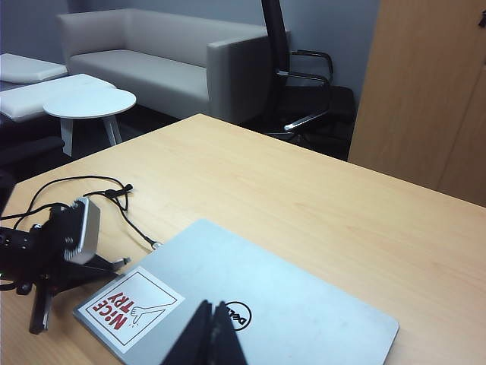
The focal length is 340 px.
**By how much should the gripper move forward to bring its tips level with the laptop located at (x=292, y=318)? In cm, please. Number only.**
20.4

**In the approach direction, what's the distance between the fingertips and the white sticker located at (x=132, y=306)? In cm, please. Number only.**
21.6

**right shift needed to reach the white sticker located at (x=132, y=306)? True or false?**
False.

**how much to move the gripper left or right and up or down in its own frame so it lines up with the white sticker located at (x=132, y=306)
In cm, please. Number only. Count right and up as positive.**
(-13.5, -26.8)

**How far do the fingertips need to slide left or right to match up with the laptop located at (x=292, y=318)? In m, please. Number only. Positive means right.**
0.059

